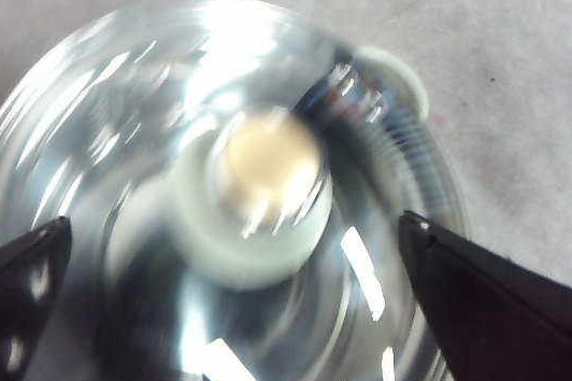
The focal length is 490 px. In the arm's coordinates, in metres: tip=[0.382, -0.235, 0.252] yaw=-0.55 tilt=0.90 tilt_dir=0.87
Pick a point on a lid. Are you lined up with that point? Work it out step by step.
Lid: at (233, 159)
Spot straight below the gripper: (180, 333)
Error right in the image ≈ 0.007 m
Error up in the image ≈ 0.041 m
Image right, in the arm's axes = (cos(yaw), sin(yaw)) = (cos(-0.55), sin(-0.55)) = (0.853, -0.523)
Image up, in the arm's axes = (-sin(yaw), cos(yaw)) = (0.523, 0.853)
Move = error right × image right + error up × image up = 0.007 × (0.853, -0.523) + 0.041 × (0.523, 0.853) = (0.027, 0.031) m
New position = tip + move = (0.382, -0.235) + (0.027, 0.031) = (0.409, -0.204) m
Distance to move = √(0.027² + 0.031²) = 0.041 m
Lined up (within 0.02 m)? 0.041 ≥ 0.02, so no
